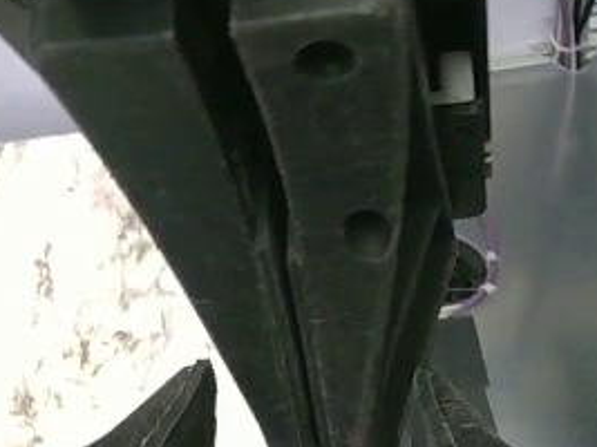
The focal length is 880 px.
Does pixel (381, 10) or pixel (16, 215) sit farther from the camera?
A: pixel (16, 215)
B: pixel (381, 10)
A
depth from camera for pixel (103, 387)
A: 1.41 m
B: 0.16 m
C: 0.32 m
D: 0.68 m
D
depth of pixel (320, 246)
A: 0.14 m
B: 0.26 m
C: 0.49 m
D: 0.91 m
A
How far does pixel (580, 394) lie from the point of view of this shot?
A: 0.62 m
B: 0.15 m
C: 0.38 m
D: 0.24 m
A
